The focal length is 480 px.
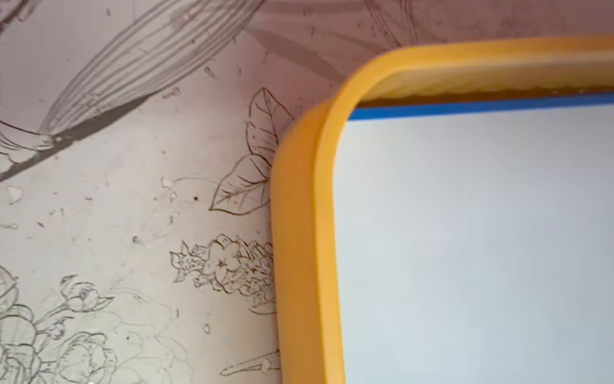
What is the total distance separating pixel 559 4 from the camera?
36.2 cm

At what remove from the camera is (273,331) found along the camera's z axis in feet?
0.853

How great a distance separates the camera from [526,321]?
1.060 ft

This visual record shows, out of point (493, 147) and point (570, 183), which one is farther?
point (570, 183)

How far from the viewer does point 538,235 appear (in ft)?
1.072

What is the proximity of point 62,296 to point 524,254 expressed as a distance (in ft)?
0.841

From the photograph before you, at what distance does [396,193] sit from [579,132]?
132mm

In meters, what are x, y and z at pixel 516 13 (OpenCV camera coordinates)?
(0.124, -0.107, 0.344)

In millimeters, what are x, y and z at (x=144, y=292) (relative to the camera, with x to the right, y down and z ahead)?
(-79, 46, 223)

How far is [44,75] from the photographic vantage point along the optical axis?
0.196 metres

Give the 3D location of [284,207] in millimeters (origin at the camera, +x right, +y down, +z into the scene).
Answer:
(-12, 6, 221)

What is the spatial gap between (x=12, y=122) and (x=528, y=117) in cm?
28.3

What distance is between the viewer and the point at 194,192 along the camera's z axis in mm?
235

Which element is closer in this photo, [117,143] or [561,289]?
[117,143]

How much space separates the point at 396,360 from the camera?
0.906 feet

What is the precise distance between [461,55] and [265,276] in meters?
0.132

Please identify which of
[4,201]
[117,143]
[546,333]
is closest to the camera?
[4,201]

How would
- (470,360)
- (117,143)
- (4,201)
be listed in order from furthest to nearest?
(470,360), (117,143), (4,201)

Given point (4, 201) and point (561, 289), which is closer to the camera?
point (4, 201)

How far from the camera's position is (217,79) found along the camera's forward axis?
0.241 metres

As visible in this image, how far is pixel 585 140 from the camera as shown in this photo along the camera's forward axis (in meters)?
0.342

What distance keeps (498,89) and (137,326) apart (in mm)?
235

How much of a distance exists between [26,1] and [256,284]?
0.569 feet
